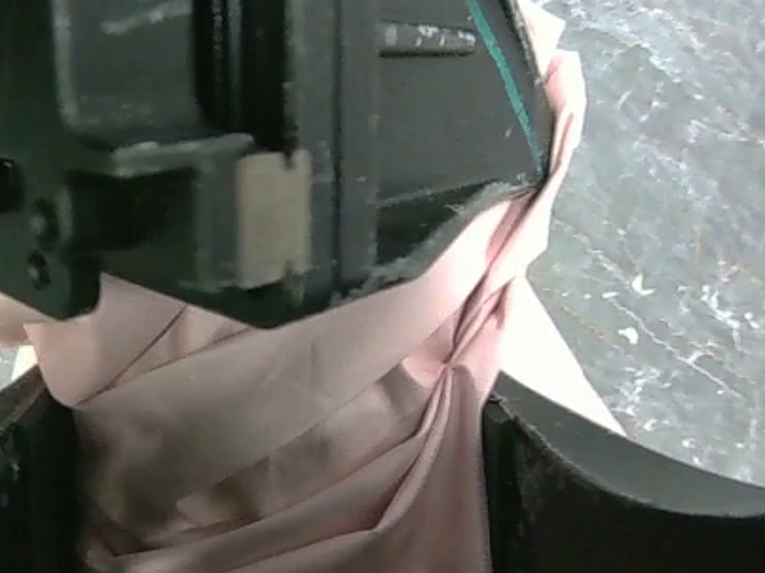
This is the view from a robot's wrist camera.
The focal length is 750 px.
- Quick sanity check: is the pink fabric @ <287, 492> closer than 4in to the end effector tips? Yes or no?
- Yes
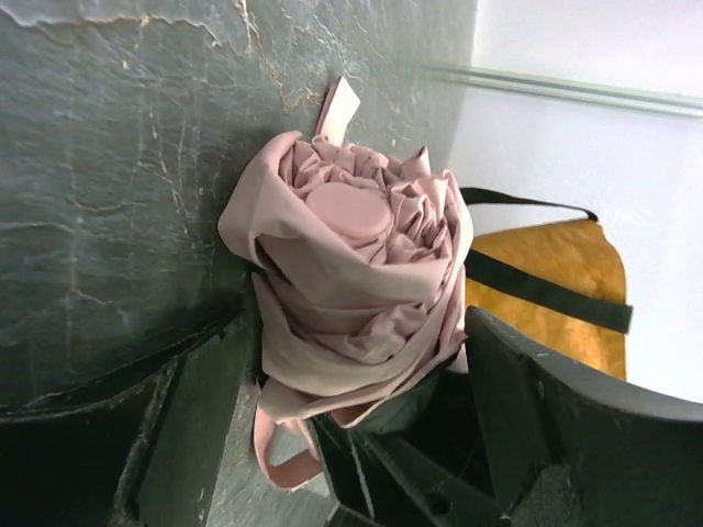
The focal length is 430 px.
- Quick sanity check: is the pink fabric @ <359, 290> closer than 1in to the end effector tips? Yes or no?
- No
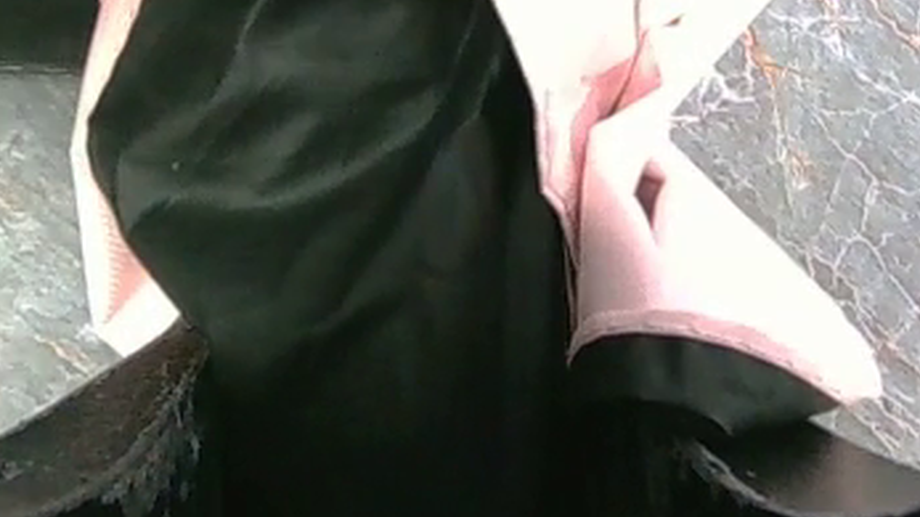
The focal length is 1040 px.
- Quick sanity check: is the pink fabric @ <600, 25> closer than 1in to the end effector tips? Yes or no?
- No
